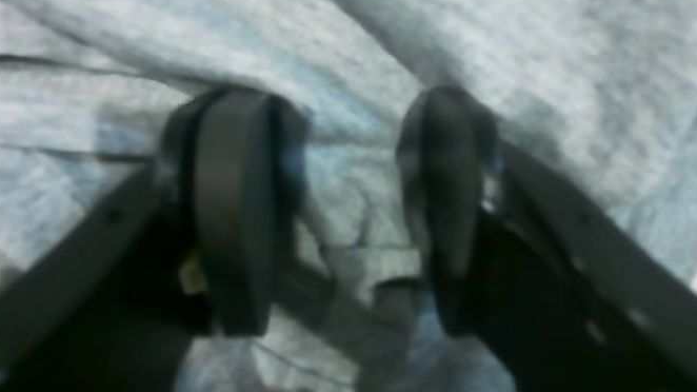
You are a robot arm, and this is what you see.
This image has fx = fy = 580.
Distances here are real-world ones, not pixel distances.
point (323, 128)–point (224, 135) distance ... 0.9 inches
spatial distance point (473, 281) to point (249, 31) ... 2.3 inches
sensor-to-point (249, 31) distance ... 4.0 inches
